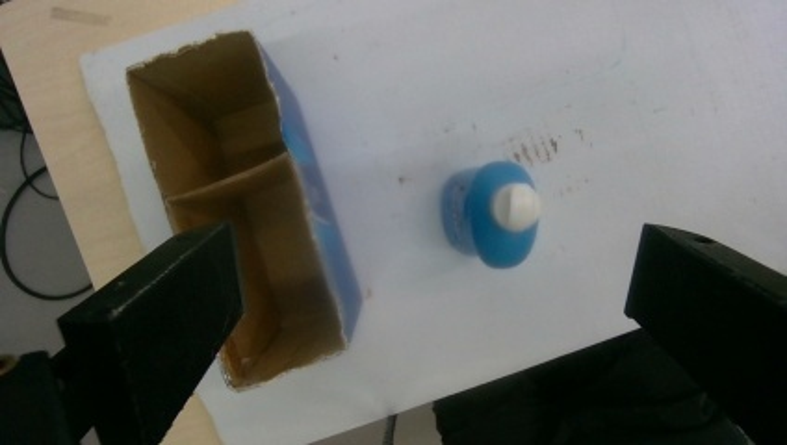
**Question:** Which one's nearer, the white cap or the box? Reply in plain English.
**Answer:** Between the white cap and the box, the one that comes first in depth is the white cap.

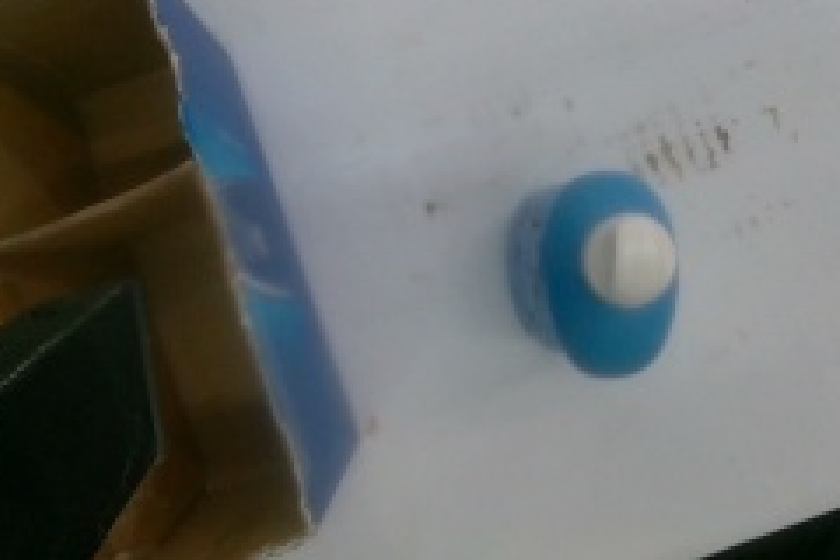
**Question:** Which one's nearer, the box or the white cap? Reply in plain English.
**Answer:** Between the box and the white cap, the one that comes first in depth is the white cap.

